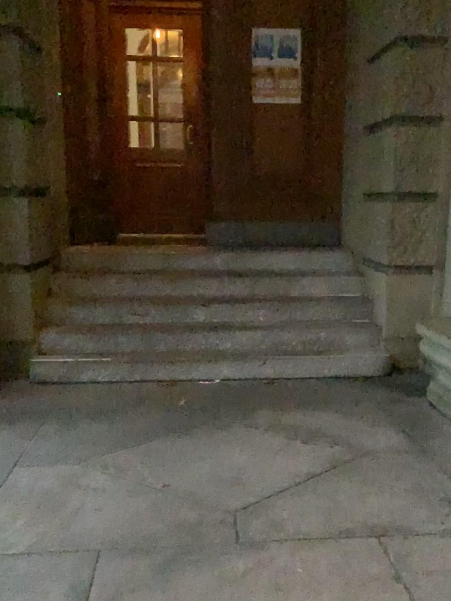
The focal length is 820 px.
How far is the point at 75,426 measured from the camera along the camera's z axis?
4398 mm

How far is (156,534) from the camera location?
2.96m

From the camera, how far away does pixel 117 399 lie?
16.2ft

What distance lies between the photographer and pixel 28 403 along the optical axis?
4865mm

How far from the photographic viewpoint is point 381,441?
13.3 ft

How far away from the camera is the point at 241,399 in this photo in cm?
490

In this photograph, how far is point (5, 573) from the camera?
8.78 ft

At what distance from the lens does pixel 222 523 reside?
306cm

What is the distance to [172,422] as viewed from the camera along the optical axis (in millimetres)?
4440
